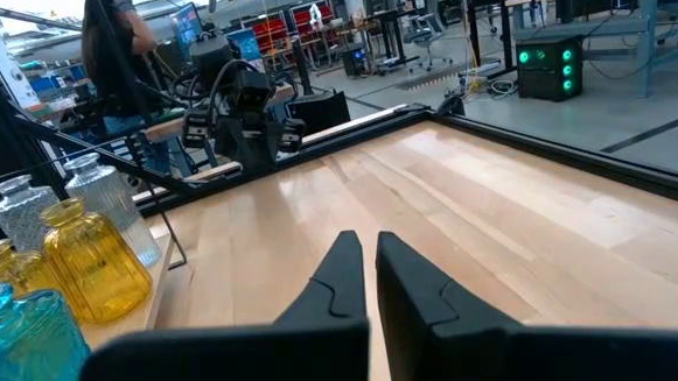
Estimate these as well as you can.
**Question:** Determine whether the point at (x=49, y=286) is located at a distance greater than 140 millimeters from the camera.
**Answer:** Yes

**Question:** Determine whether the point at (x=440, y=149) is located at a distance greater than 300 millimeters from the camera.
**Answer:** Yes

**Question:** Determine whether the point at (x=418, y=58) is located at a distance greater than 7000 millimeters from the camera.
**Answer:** No

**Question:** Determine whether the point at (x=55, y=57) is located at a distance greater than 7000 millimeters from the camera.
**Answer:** No

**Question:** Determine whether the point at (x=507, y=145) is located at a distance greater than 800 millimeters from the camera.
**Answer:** No

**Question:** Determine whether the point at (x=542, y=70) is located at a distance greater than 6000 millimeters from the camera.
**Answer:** No

